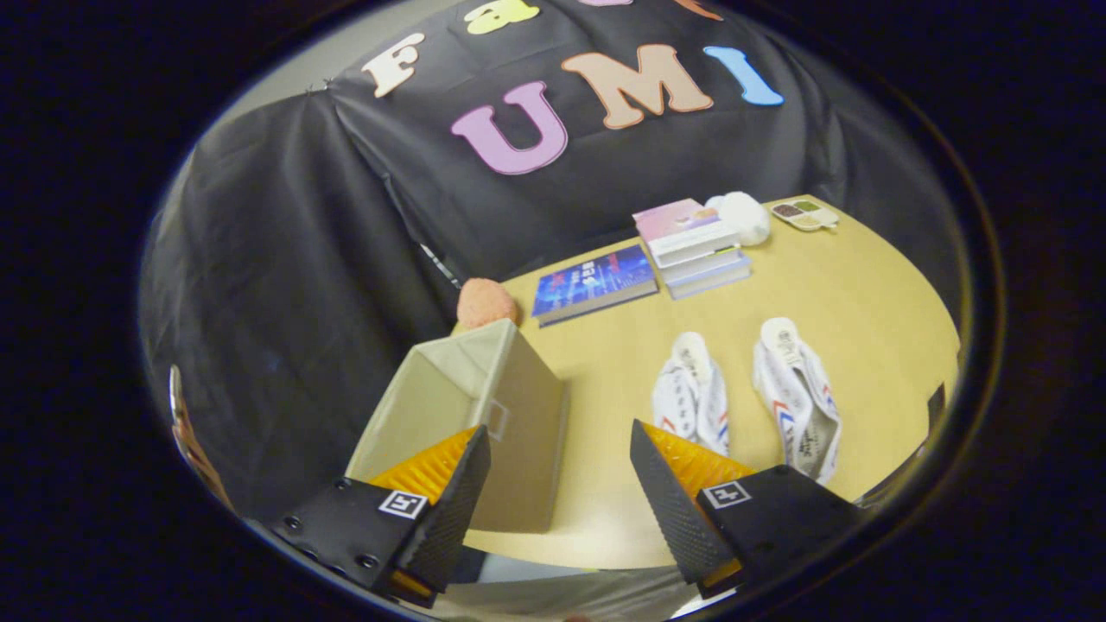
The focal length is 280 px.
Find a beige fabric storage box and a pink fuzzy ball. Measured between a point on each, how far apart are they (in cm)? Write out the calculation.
Beige fabric storage box: at (484, 415), depth ≈ 23.5 cm
Pink fuzzy ball: at (486, 301), depth ≈ 62.2 cm
Offset in the image plane ≈ 17.7 cm
Depth offset = 62.2 − 23.5 = 38.7 cm
Total distance = √(offset in the image plane² + depth offset²) = √(17.7² + 38.7²) = 42.6 cm
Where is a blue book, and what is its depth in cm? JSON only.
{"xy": [592, 282], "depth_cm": 57.9}
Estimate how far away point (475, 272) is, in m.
0.972
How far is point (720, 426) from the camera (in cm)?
21.2
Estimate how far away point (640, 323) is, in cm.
47.1
